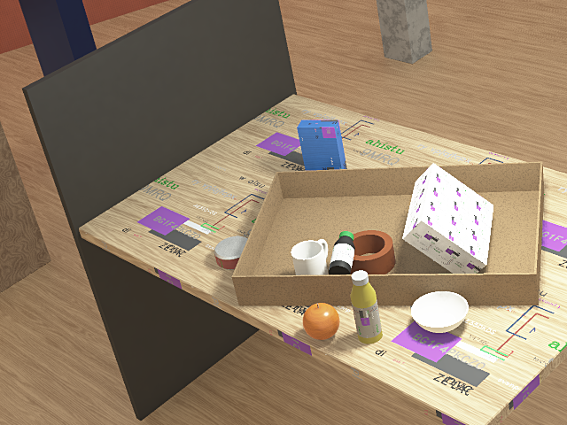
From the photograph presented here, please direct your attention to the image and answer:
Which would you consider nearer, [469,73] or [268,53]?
[268,53]

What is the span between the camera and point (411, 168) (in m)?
2.41

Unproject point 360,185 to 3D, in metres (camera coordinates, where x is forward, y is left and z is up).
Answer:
(2.464, -0.175, 0.062)

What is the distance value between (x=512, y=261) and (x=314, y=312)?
43.1cm

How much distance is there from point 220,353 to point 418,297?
43.06 inches

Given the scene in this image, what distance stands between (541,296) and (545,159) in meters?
1.66

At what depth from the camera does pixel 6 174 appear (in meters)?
3.46

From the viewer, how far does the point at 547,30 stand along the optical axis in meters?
4.48

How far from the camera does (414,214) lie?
214.4cm

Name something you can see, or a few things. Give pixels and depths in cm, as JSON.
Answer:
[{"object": "bowl", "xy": [439, 311], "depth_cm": 207.9}]

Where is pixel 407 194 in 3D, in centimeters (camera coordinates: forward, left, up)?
(244.9, -28.0, 4.1)

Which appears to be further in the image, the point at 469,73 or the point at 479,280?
the point at 469,73

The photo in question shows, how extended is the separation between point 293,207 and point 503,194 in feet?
1.56

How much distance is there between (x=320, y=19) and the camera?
501.1 centimetres

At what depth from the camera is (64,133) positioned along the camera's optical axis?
248.9 cm

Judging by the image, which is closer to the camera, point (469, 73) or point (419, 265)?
point (419, 265)

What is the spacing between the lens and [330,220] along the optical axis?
2420 millimetres

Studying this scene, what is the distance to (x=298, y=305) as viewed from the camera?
2.18 metres
